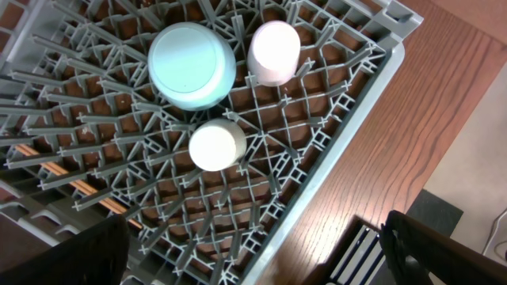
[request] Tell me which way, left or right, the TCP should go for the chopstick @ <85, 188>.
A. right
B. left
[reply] B
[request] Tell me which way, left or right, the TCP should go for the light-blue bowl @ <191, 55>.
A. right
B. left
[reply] B
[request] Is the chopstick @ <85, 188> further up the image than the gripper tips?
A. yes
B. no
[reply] A
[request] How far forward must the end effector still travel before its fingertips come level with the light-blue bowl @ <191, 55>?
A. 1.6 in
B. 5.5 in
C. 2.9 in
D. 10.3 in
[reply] D
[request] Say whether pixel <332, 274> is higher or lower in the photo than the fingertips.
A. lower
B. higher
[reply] A
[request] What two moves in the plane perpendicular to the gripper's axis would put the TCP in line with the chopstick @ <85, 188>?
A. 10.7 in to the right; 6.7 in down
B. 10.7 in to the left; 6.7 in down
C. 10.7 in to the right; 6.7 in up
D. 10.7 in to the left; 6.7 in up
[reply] B
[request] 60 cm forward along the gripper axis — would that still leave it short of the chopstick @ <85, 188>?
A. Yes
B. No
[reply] B
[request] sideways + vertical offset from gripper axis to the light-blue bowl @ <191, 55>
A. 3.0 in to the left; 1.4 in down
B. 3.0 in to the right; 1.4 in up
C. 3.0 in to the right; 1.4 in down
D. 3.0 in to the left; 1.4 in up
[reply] D
